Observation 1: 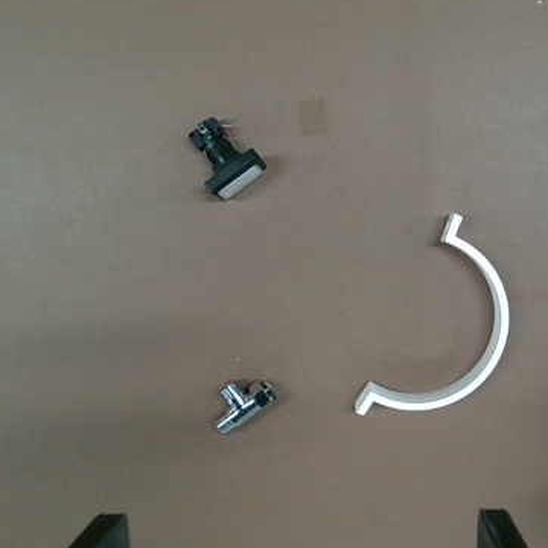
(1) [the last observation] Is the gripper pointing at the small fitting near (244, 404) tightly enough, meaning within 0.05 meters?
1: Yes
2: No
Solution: 2: No
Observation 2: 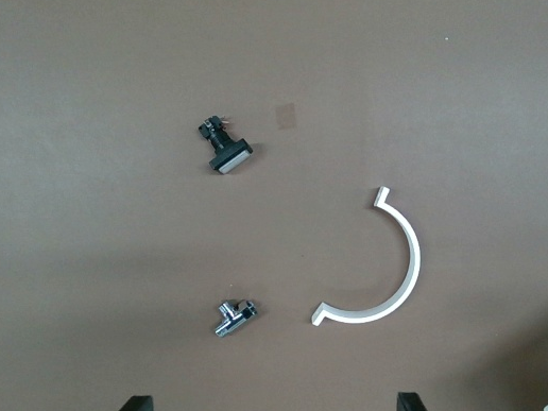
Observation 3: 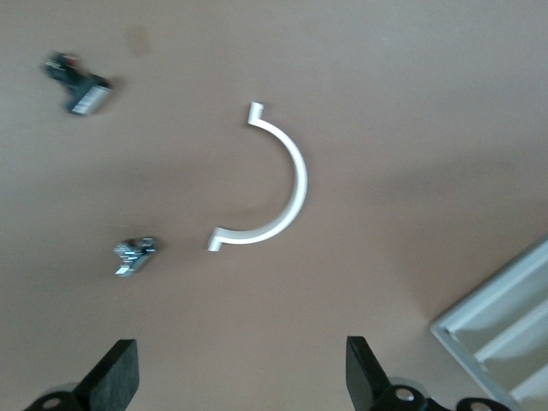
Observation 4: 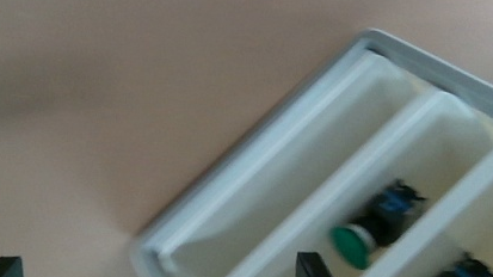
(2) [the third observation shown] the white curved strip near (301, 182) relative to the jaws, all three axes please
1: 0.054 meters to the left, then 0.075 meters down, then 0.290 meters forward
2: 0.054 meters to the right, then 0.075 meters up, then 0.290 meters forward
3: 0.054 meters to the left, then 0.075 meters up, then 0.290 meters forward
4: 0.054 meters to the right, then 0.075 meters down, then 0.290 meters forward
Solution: 2: 0.054 meters to the right, then 0.075 meters up, then 0.290 meters forward
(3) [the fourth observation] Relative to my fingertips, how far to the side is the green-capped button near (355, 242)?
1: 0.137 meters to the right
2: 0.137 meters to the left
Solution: 1: 0.137 meters to the right
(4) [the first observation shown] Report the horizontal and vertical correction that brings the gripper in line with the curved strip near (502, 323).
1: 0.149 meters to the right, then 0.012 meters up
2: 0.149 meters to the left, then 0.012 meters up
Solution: 1: 0.149 meters to the right, then 0.012 meters up
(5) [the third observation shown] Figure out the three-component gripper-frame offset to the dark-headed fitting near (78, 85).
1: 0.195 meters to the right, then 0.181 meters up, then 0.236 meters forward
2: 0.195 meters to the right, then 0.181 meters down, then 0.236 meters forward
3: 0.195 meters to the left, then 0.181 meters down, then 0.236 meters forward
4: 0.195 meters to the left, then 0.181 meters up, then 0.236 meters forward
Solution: 4: 0.195 meters to the left, then 0.181 meters up, then 0.236 meters forward
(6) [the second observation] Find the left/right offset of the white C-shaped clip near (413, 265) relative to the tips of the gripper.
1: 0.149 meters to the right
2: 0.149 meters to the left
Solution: 1: 0.149 meters to the right
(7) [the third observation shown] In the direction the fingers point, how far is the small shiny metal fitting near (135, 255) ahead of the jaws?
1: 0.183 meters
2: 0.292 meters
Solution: 2: 0.292 meters
